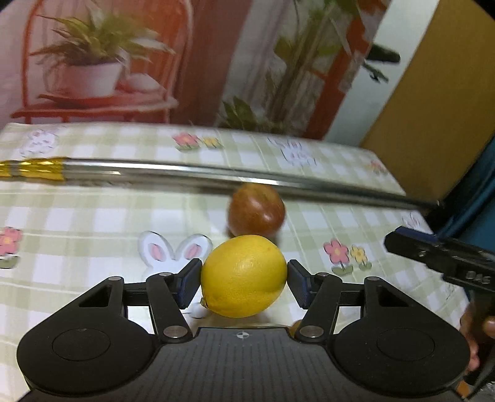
Prompt: In a top-to-bottom list of what's in the photo, would the apple be placed ahead of the lemon?
Response: yes

Prompt: Ranking the objects by how close they appear to the image's bottom edge, closest first, does the apple rank above the lemon?
Response: no

